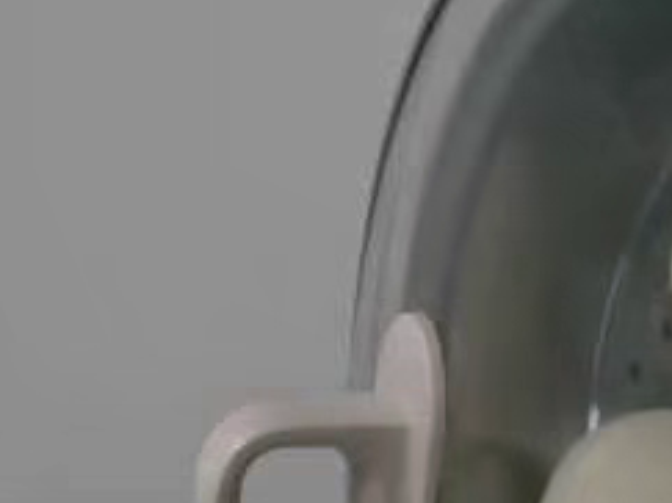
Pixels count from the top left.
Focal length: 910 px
the spot at (23, 106) depth = 0.46 m
estimated depth of the spot at (253, 244) = 0.49 m
estimated depth of the spot at (51, 313) = 0.47 m
the spot at (103, 258) camera range = 0.47 m
d(the spot at (322, 319), the spot at (327, 357)) = 0.02 m
